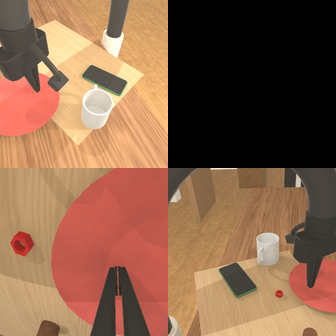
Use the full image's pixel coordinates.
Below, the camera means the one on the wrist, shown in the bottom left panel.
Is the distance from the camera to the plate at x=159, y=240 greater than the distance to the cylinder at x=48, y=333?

No

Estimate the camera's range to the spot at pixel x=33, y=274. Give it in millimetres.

166

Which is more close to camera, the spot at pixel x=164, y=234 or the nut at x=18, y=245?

spot at pixel x=164, y=234

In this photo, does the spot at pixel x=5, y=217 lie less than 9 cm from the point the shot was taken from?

No

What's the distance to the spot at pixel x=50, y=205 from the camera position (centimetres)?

11.9

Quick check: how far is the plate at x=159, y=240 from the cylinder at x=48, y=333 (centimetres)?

19.4

